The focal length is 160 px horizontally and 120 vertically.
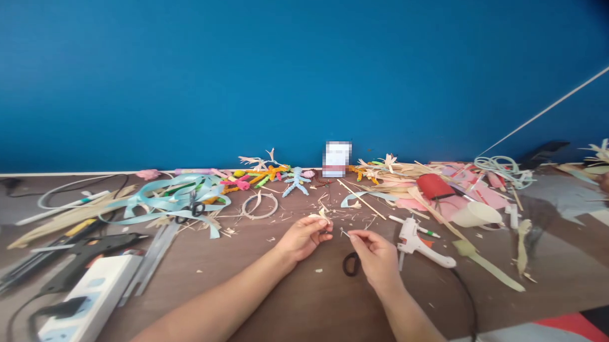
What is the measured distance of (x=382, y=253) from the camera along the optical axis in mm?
256

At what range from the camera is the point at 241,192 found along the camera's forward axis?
45.6 cm

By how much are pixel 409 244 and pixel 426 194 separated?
0.684 ft

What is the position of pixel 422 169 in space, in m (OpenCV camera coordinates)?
(0.390, -0.007, 0.507)

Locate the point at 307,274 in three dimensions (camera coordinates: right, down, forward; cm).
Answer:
(0.7, 26.1, 30.9)

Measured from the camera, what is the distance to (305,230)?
304mm

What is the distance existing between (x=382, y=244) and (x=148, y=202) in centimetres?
49.9

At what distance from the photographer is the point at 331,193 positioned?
469mm

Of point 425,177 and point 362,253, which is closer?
point 362,253

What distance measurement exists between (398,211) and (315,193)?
0.772 ft

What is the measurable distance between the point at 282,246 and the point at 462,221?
1.564 ft

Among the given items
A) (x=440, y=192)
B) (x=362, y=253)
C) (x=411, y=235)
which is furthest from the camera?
(x=440, y=192)

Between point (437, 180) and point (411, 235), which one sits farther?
point (437, 180)

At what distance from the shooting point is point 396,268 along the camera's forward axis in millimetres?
246

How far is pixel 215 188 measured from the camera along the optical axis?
1.417 feet

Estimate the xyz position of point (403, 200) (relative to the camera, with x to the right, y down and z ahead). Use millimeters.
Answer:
(288, 116, 451)

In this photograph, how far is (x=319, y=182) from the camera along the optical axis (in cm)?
50.0

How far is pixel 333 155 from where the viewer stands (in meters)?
0.502

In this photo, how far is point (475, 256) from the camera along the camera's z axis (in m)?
0.331

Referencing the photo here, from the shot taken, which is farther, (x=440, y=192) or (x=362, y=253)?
(x=440, y=192)

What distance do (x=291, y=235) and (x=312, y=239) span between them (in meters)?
0.053

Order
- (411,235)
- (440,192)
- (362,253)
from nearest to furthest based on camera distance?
(362,253) → (411,235) → (440,192)

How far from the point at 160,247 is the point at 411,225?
1.756 feet
